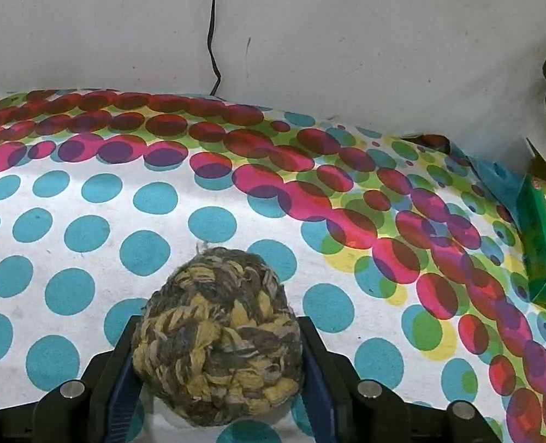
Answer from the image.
the camera and point (27, 410) more than 1 inch apart? Return a boolean.
true
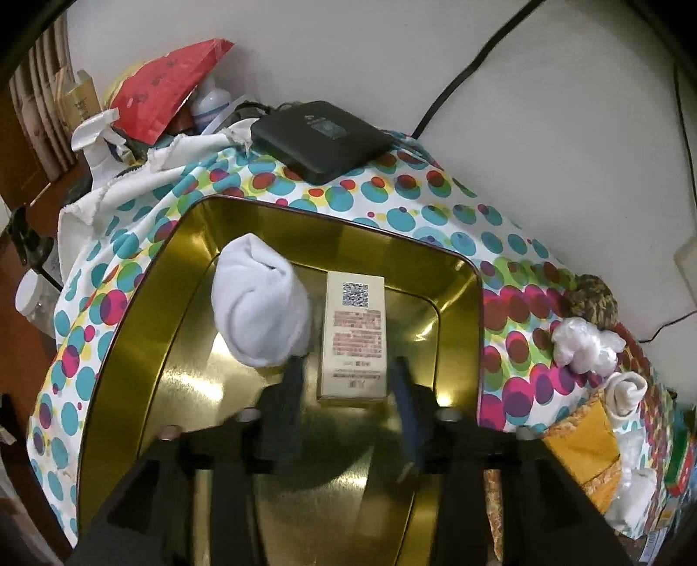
the camera and point (223, 461) more than 0.9 inches apart? Return a boolean.
true
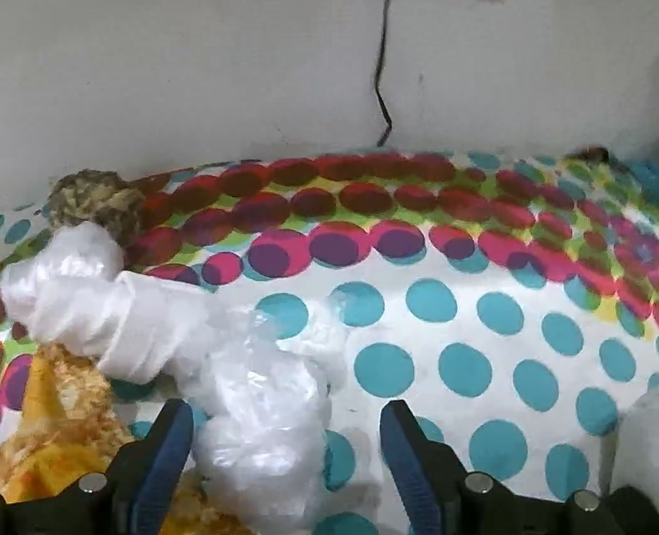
the camera and point (494, 472) more than 3.4 inches apart? Return a boolean.
true
